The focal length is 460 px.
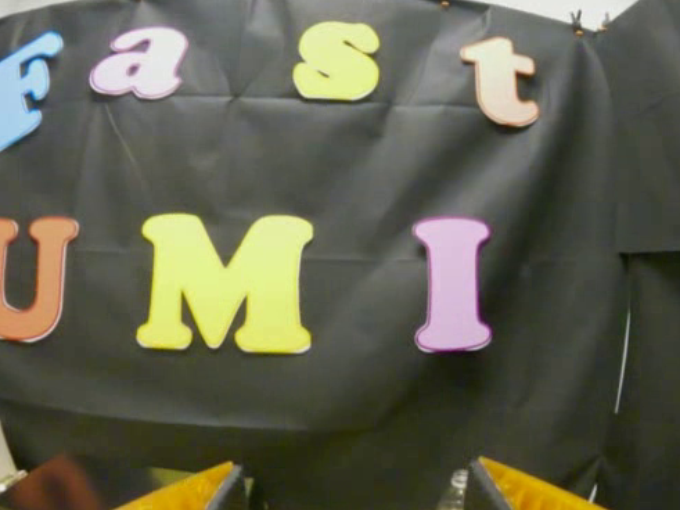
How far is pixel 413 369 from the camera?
833 mm

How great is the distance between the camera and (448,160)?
0.924 m

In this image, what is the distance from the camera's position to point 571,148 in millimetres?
955

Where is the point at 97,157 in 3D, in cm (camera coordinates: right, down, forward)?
(-51.8, -24.6, 82.9)

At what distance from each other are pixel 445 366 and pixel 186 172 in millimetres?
690

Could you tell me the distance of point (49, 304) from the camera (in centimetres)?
76.4

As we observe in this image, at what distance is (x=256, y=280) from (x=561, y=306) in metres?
0.656

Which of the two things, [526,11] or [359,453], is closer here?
[359,453]

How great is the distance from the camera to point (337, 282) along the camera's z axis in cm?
86.7

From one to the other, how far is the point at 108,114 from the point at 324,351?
0.752m

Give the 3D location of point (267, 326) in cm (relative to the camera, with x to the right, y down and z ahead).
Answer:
(-14.0, 15.5, 84.2)

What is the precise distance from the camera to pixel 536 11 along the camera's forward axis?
1.052m

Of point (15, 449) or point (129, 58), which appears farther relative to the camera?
point (129, 58)

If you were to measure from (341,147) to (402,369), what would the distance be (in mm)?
529

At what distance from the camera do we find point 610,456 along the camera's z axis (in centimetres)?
81.2

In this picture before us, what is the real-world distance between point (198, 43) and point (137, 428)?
0.976 metres

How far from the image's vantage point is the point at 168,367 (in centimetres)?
79.8

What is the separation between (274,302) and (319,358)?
0.149 metres

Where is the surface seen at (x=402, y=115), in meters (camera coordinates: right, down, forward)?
(0.136, -0.353, 0.937)

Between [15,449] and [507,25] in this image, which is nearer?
[15,449]

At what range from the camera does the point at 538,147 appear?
93.1 centimetres
